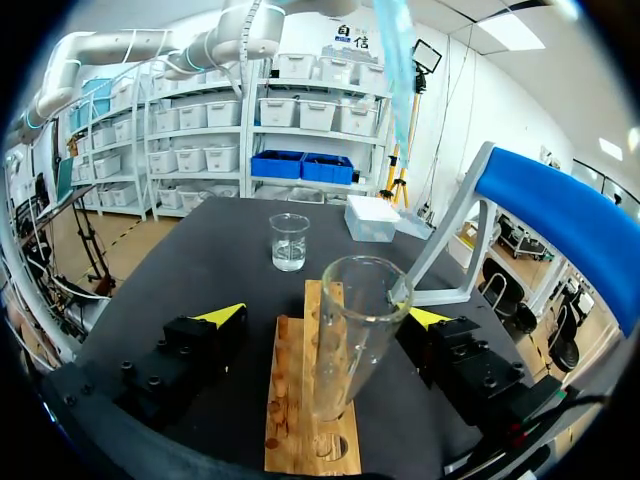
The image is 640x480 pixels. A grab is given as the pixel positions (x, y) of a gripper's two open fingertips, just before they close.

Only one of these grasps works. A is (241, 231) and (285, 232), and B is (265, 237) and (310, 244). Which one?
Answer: B

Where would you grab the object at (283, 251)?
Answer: [[263, 236], [314, 238]]

